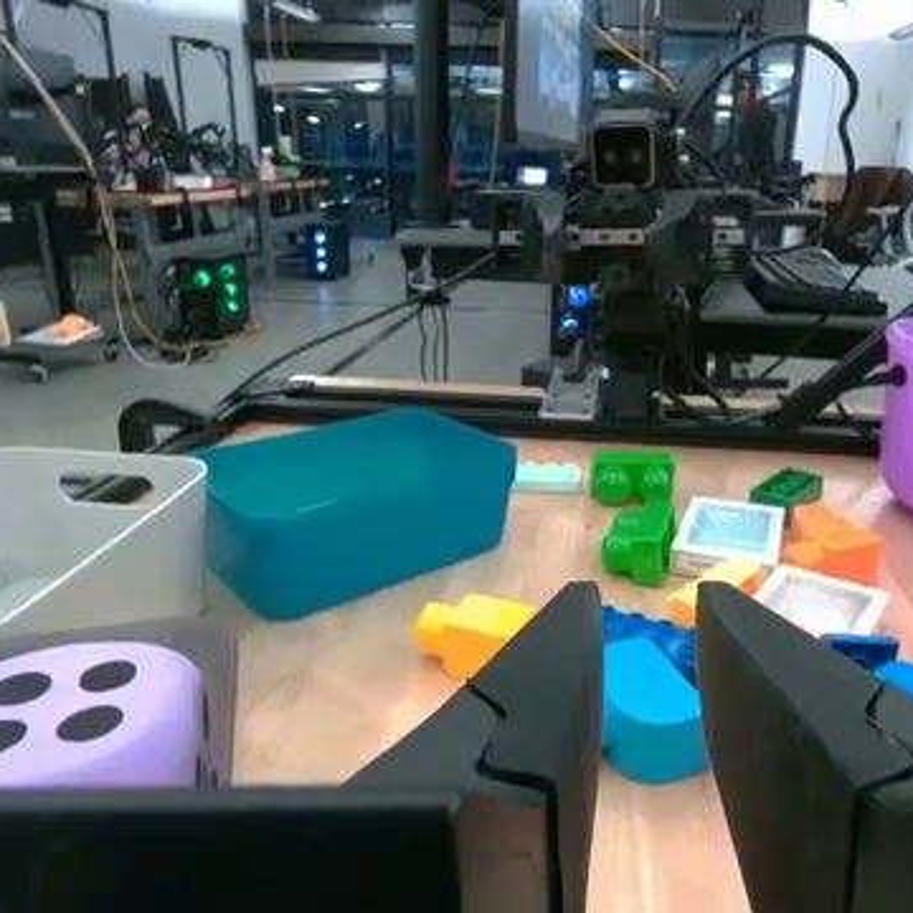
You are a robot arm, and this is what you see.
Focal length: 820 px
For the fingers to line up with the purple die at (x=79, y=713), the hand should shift 16 cm left.
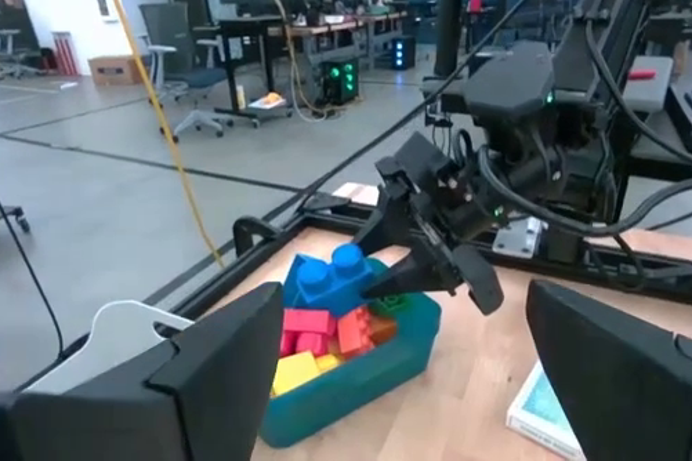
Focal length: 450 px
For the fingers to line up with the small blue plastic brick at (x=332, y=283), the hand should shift 4 cm left.
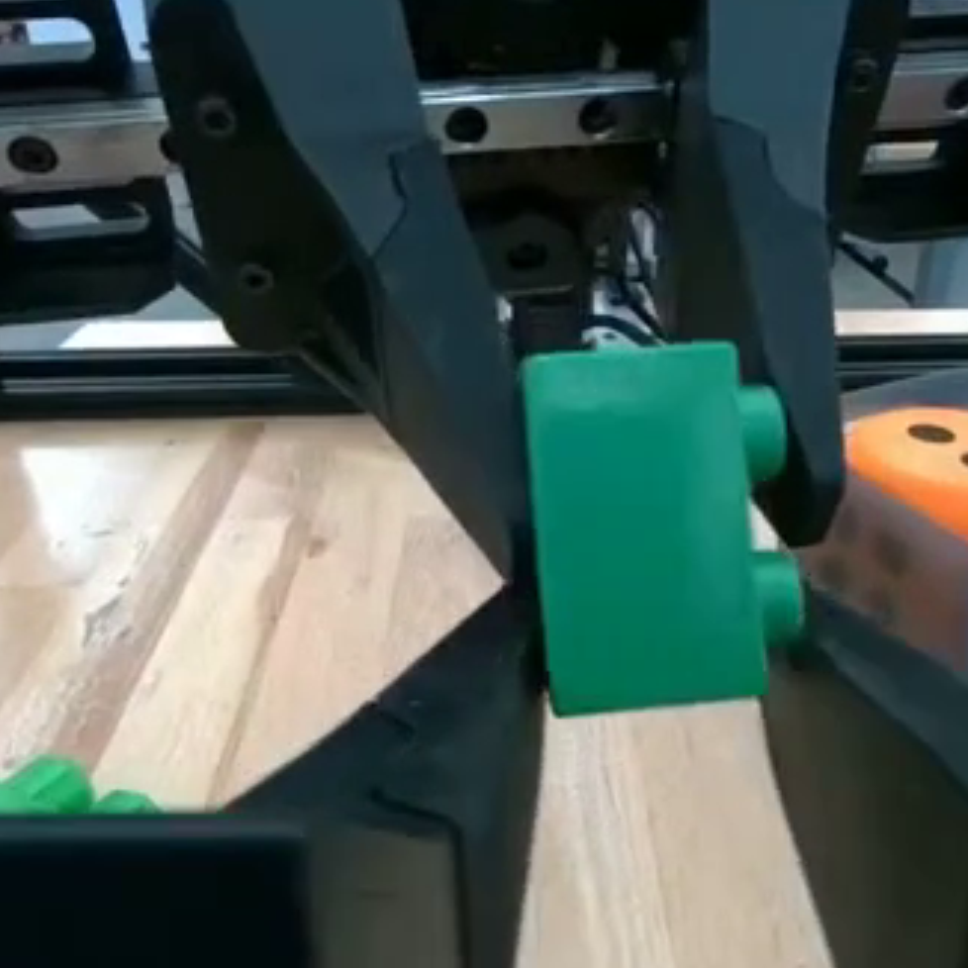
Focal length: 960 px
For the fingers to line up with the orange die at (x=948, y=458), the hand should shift 13 cm right.
